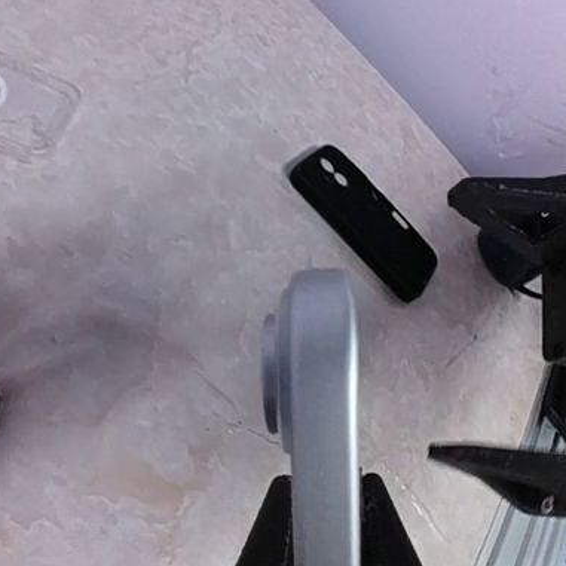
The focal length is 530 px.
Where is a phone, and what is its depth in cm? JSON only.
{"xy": [327, 179], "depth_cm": 45.5}
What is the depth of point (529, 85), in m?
0.65
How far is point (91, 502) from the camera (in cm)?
21.0
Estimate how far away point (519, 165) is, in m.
0.69
